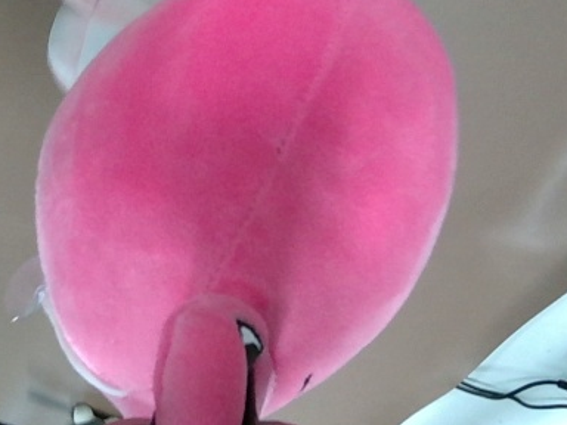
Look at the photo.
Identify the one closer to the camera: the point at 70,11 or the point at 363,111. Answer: point at 363,111
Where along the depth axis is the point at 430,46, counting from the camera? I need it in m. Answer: 0.18
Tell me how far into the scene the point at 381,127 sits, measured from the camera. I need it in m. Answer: 0.16
